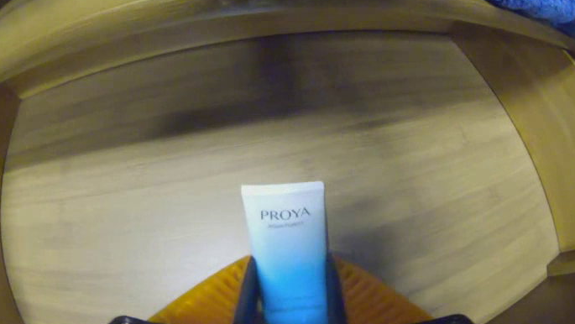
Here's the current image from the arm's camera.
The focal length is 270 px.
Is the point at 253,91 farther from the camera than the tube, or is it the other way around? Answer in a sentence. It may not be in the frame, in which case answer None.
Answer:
Of the two, the point at 253,91 and the tube, the farther is the point at 253,91.
